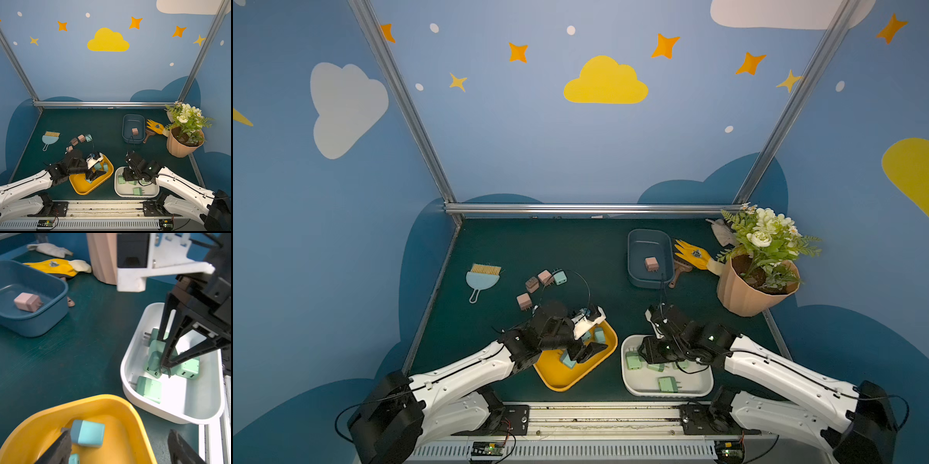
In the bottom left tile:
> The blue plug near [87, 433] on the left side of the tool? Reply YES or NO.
YES.
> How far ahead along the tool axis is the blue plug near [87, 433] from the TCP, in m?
Around 0.044 m.
